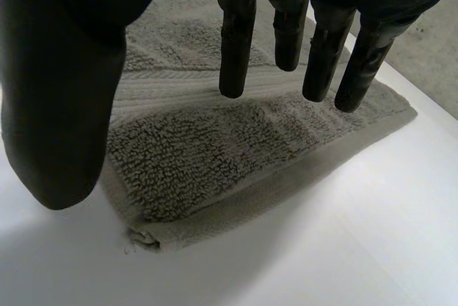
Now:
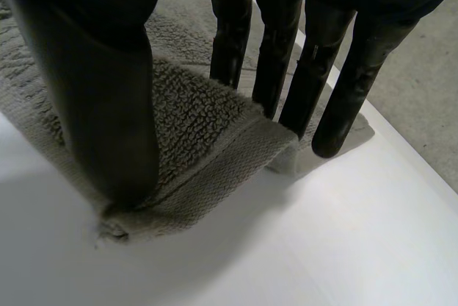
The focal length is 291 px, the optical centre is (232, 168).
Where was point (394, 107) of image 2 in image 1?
[437, 83]
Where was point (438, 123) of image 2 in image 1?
out of view
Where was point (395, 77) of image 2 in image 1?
[437, 52]
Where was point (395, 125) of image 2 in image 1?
[440, 102]
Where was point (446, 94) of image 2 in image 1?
out of view
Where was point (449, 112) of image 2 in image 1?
out of view
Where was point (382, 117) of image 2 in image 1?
[425, 95]
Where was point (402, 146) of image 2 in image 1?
[450, 124]
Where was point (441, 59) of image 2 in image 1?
out of view
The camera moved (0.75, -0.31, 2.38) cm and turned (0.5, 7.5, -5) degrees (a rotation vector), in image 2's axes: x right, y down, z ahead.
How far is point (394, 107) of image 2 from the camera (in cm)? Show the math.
Match in image 1: (437, 83)
Lens distortion: small
Without the rotation = (437, 83) rotated by (-0.5, -7.5, 5) degrees = (390, 107)
Disparity in x = 390 - 394 = -4 px, too small to triangulate
Depth by eye: about 57.6 cm
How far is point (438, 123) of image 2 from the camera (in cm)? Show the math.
Match in image 1: out of view, so can't triangulate
Depth by eye: about 54.1 cm
